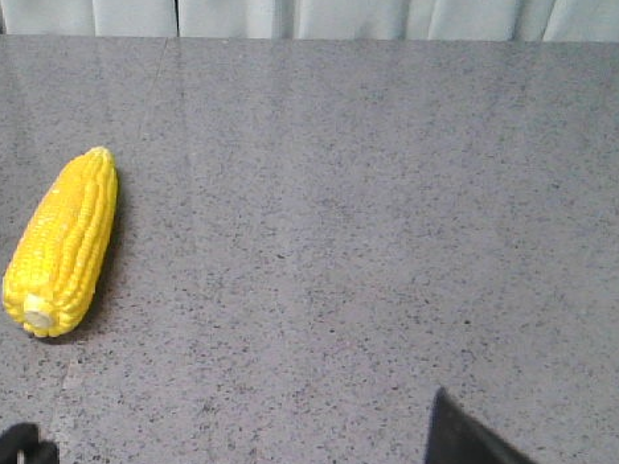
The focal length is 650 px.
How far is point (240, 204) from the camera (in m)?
0.50
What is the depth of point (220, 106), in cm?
60.7
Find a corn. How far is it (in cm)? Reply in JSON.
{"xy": [50, 278], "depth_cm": 37.1}
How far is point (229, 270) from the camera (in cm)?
44.1
